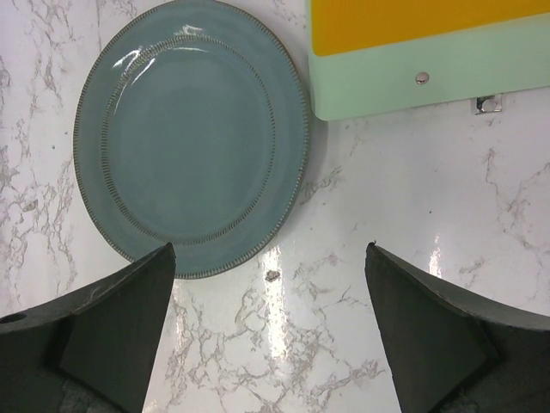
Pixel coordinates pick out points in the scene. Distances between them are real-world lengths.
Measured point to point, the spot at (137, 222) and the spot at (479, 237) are 26.4 cm apart.
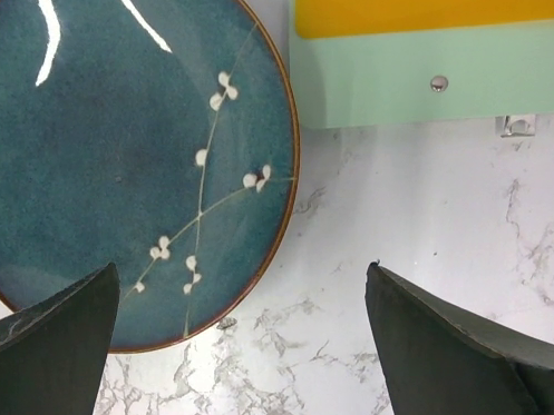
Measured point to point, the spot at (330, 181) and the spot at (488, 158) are 8.0 cm apart.
